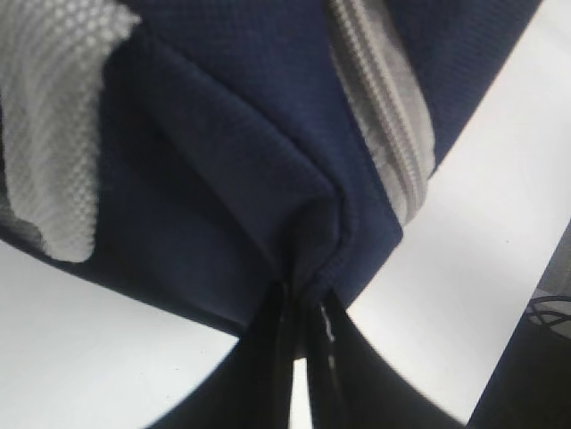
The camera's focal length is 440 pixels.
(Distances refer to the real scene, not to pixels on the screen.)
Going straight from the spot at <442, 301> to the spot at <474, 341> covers 3.8 cm.
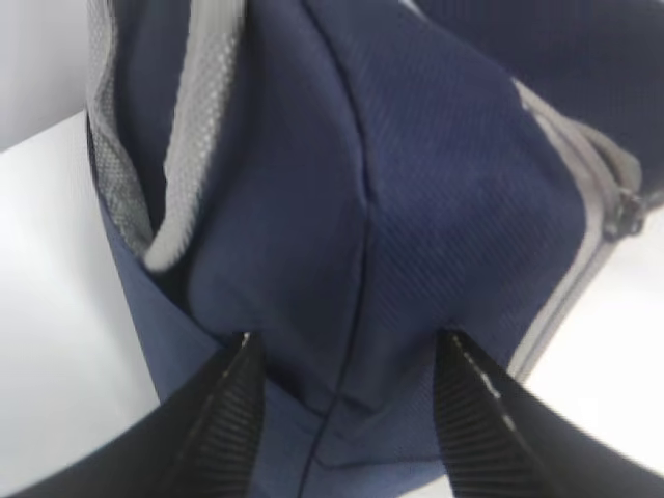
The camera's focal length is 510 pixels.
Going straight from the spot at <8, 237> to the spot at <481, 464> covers 32.9 cm.
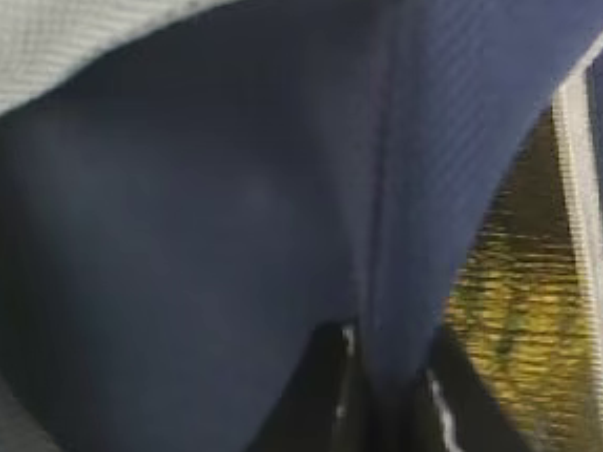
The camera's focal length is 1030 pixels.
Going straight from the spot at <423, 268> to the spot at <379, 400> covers 1.4 cm.
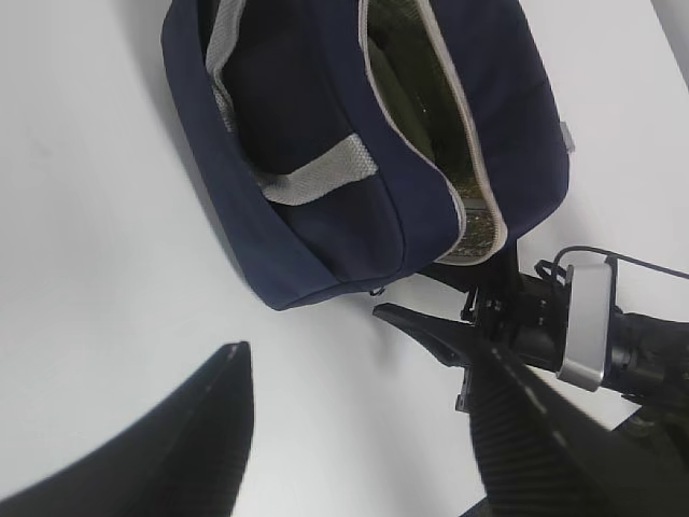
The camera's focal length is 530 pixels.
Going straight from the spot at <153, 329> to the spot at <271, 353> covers 9.2 cm.
